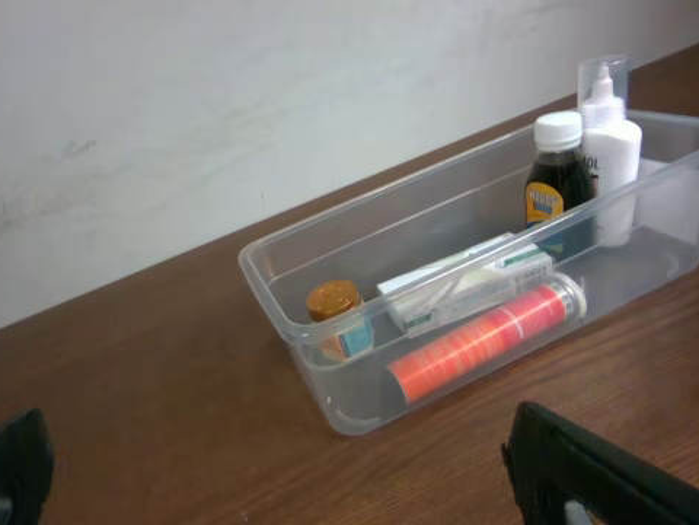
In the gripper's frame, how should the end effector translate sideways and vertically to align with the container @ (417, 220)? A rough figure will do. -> Go 11 cm right and 7 cm down.
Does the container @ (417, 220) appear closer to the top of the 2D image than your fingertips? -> Yes.
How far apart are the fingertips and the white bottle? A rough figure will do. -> 37 cm in a straight line.
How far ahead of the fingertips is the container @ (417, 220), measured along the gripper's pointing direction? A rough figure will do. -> 30 cm or so.
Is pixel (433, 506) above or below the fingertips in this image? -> Pixel (433, 506) appears below the fingertips in the image.
